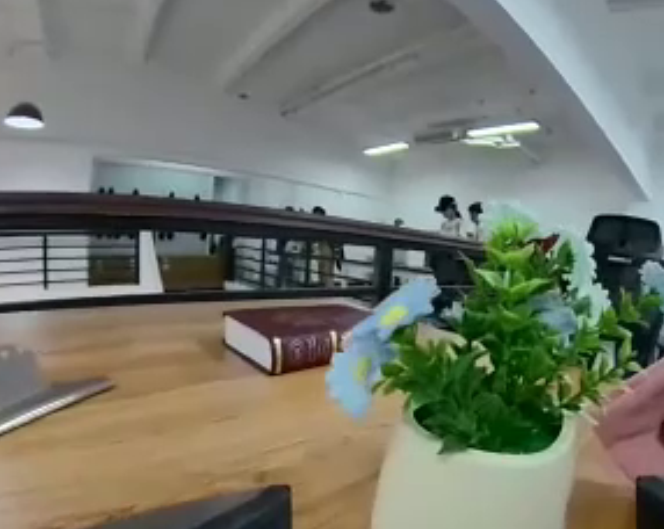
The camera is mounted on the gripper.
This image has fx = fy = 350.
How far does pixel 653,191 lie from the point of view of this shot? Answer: It's 326 centimeters away.
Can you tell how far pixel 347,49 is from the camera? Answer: Maybe 396 centimeters.
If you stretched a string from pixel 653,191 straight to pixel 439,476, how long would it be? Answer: Around 520 centimeters.
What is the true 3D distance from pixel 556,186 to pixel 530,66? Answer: About 319 centimeters.
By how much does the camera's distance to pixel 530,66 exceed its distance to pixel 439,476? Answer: I'd say 159 centimeters.
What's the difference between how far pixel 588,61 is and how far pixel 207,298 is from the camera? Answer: About 104 centimeters.
